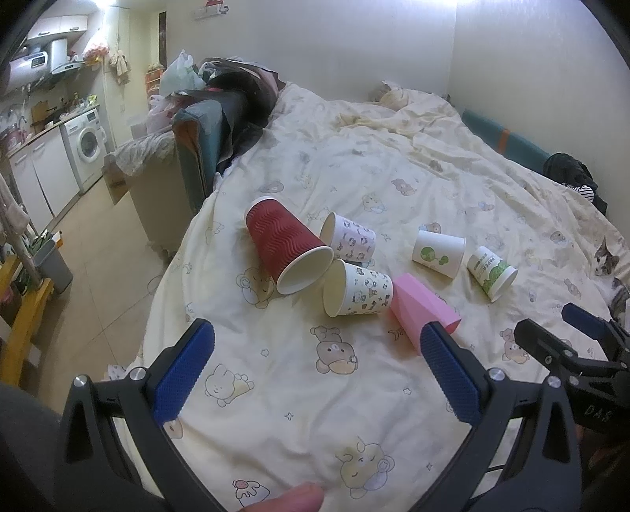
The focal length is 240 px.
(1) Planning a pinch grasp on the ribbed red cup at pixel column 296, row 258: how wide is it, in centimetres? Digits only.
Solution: 7.3
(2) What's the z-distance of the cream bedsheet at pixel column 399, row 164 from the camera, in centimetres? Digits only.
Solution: 67.8
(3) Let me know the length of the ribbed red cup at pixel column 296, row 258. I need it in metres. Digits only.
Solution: 0.135
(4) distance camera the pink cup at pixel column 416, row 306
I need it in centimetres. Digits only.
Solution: 26.7
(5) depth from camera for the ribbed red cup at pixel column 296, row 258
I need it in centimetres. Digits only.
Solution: 27.5
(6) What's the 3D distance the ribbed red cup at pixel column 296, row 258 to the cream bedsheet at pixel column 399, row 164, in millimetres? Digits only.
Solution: 561
